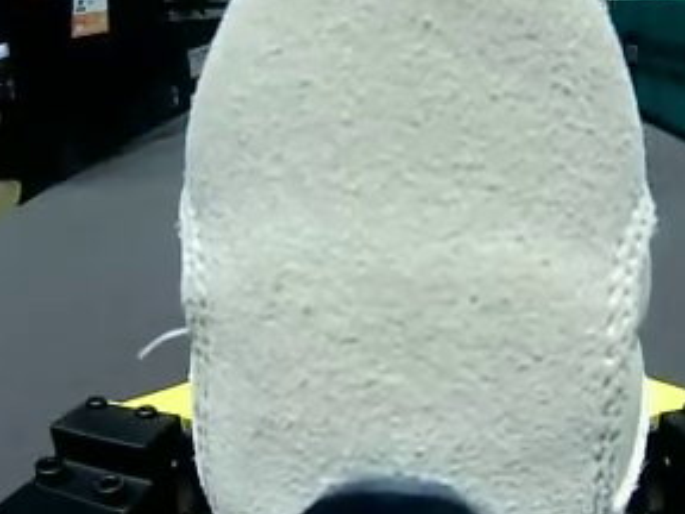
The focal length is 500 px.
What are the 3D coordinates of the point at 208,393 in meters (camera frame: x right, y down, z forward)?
(-0.018, 0.018, 0.063)

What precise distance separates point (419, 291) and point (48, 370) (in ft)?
0.616

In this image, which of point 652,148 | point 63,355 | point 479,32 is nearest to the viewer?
point 479,32

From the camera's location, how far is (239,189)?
5.8cm

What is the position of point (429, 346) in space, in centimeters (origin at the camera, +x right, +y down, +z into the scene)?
(0.9, 1.0, 5.4)

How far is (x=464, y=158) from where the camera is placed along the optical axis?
0.050 meters

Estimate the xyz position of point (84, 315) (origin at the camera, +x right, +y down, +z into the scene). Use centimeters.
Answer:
(-12.4, 3.1, 21.9)

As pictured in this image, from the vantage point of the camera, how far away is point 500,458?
0.053 metres

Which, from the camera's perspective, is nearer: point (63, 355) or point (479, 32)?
point (479, 32)

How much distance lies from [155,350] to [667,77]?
1.661 feet

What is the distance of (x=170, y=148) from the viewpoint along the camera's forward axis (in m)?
0.515

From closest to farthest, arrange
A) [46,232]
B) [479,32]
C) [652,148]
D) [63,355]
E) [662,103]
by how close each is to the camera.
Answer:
[479,32], [63,355], [46,232], [652,148], [662,103]

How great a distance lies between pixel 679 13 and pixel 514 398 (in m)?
0.495

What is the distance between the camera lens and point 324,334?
2.21 inches

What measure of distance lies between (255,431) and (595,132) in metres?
0.054

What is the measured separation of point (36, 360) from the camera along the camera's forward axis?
18.6 centimetres

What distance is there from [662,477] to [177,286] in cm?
22.0

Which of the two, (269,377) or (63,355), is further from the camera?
(63,355)

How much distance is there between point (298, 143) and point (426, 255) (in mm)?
19

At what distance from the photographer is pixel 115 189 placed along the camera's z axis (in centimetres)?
40.2

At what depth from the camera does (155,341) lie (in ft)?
0.630

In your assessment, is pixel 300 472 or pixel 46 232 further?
pixel 46 232

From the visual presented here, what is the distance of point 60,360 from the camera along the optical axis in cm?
18.6
